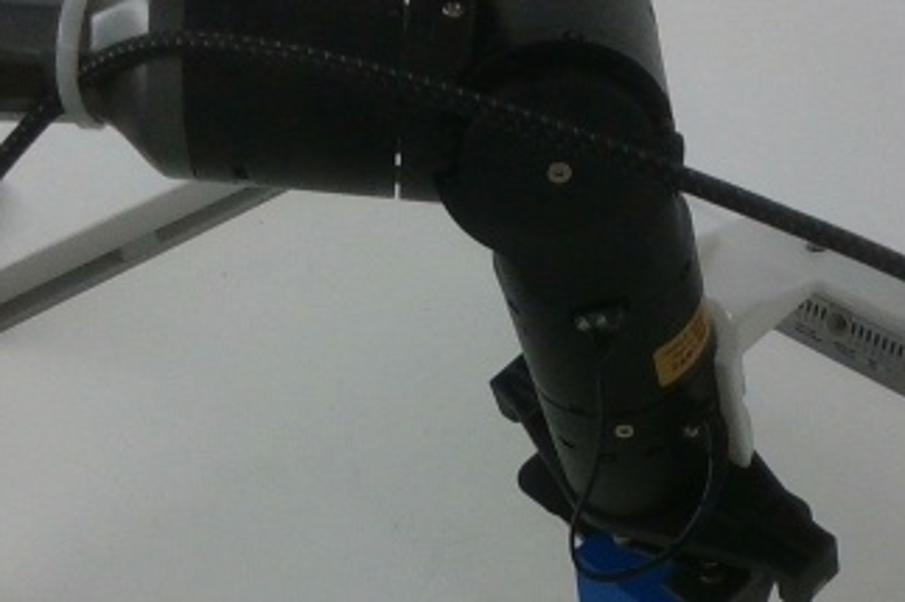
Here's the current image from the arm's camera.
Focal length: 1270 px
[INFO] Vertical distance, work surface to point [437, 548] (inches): 0.0
